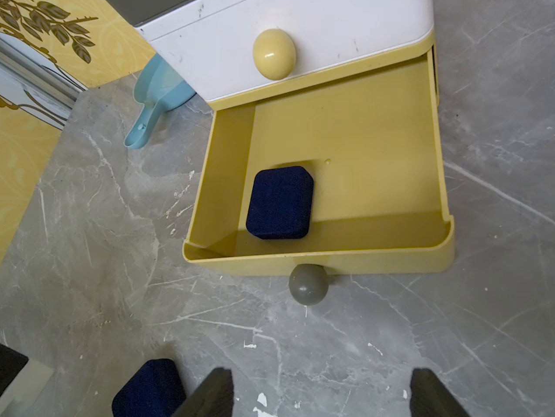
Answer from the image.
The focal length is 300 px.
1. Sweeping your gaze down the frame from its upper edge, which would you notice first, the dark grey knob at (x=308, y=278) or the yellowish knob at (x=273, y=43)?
The yellowish knob.
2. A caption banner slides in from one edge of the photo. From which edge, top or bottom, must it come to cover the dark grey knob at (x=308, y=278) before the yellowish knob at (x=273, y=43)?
Bottom.
